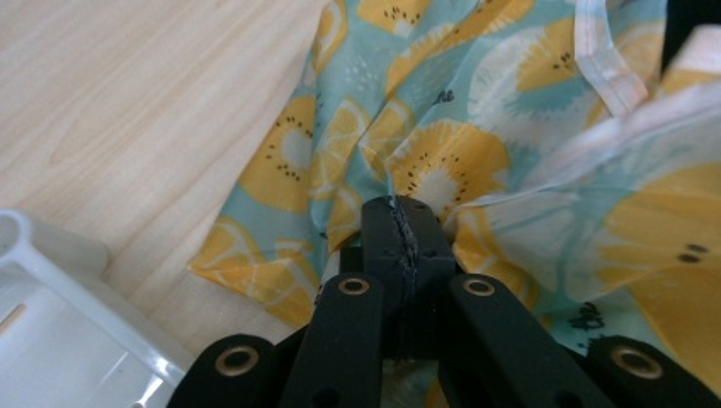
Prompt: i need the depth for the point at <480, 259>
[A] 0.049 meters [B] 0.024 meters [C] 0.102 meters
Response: C

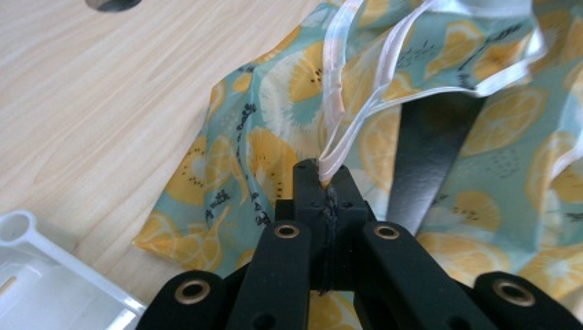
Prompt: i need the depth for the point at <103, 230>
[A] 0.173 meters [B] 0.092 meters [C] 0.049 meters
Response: A

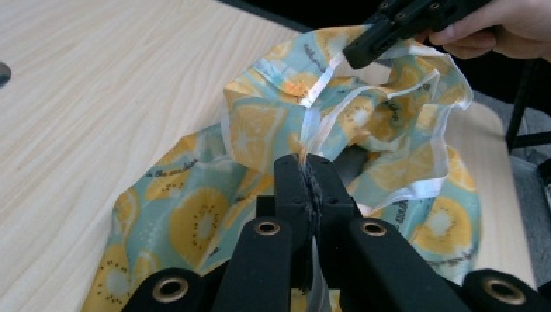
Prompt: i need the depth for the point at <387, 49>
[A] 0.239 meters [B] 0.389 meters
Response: A

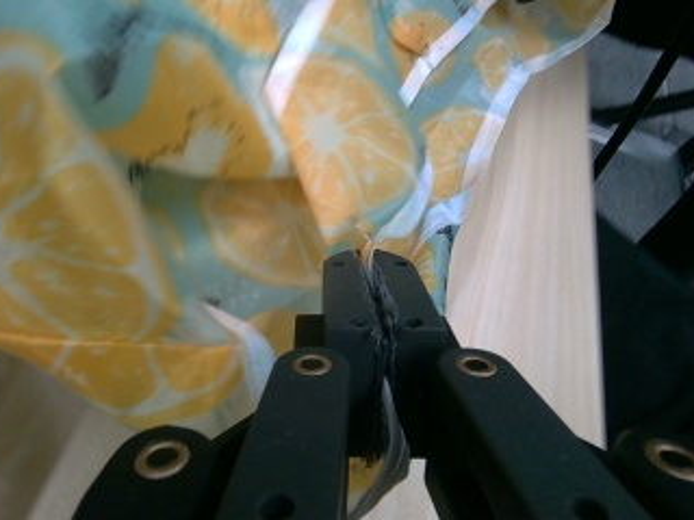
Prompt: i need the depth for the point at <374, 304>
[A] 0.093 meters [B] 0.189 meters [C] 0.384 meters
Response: A

